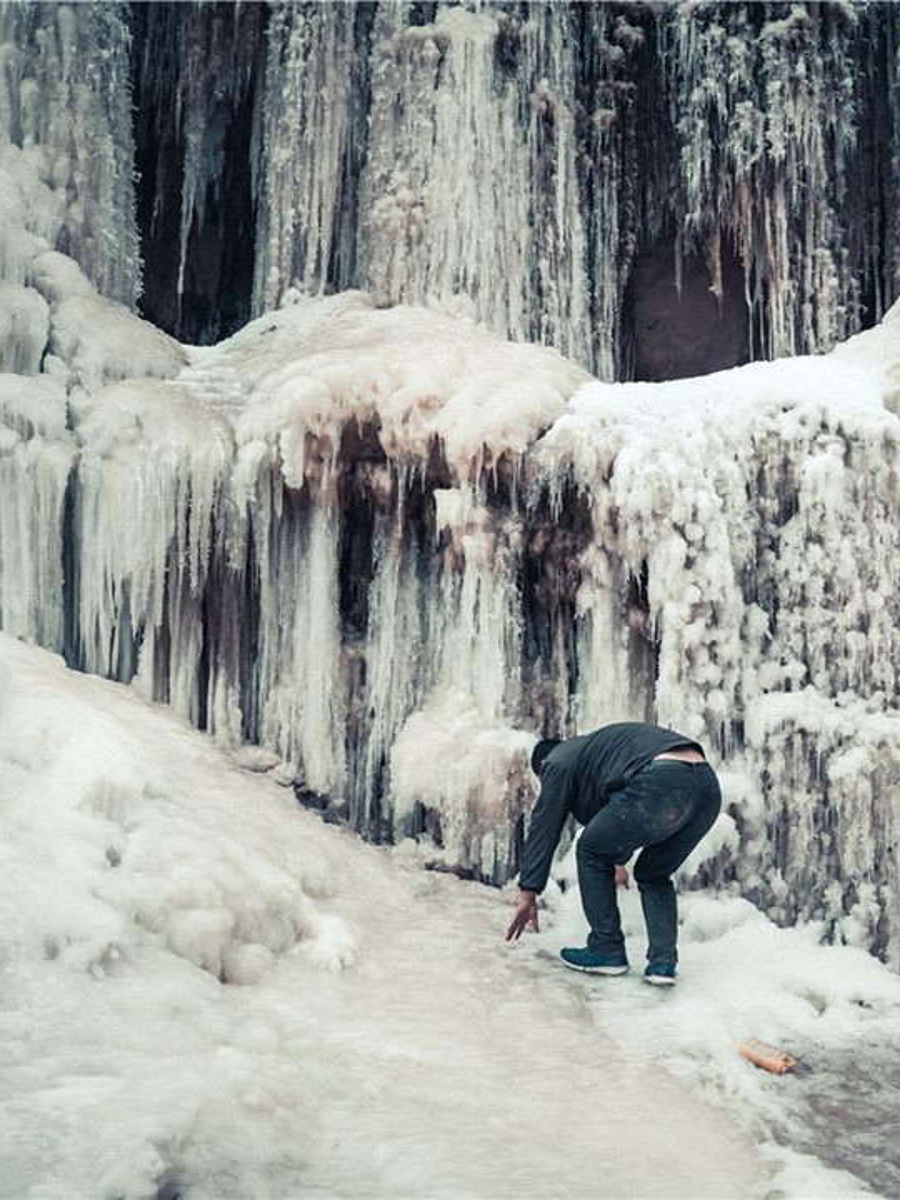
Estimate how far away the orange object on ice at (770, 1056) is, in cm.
377.9
